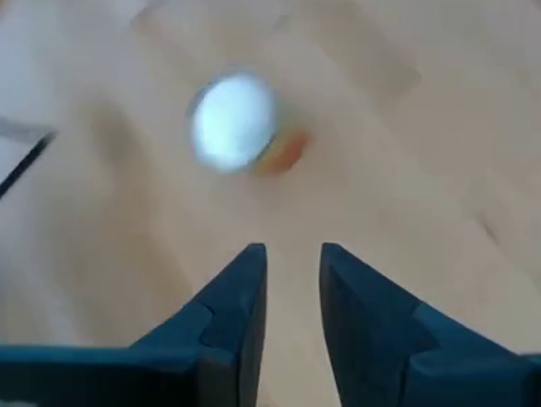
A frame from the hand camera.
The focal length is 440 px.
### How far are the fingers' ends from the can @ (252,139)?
198 mm.

